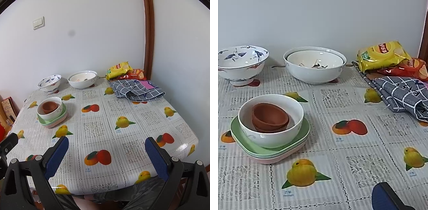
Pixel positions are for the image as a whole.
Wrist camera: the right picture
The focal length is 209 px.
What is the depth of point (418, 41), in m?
0.73
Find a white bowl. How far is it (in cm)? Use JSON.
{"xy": [271, 139], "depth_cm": 34.8}
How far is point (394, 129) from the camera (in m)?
0.47
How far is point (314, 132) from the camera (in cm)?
45.1
